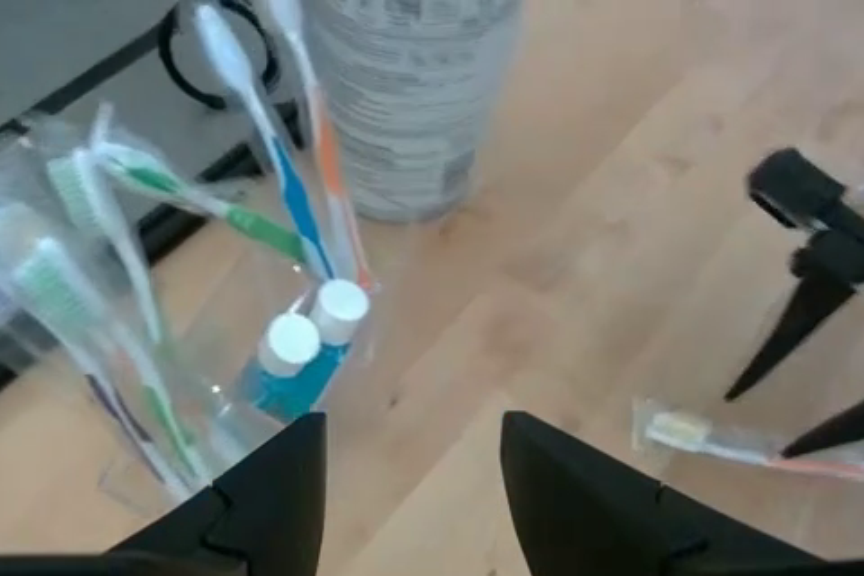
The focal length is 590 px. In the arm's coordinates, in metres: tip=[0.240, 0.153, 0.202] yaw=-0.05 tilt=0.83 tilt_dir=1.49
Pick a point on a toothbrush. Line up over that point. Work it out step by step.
Toothbrush: at (227, 54)
Spot straight below the gripper: (365, 556)
Offset right in the image ≈ -0.059 m
Offset up in the image ≈ 0.163 m
Image right, in the arm's axes = (cos(yaw), sin(yaw)) = (cos(-0.05), sin(-0.05)) = (0.999, -0.050)
Image up, in the arm's axes = (-sin(yaw), cos(yaw)) = (0.050, 0.999)
Move = offset right · image right + offset up · image up = -0.059 · (0.999, -0.050) + 0.163 · (0.050, 0.999) = (-0.051, 0.166) m
Target = tip + move = (0.240, 0.153) + (-0.051, 0.166) = (0.189, 0.319) m
Length of the move = √((-0.051)² + 0.166²) = 0.174 m
Lined up before the move (within 0.02 m)? 0.174 ≥ 0.02, so no
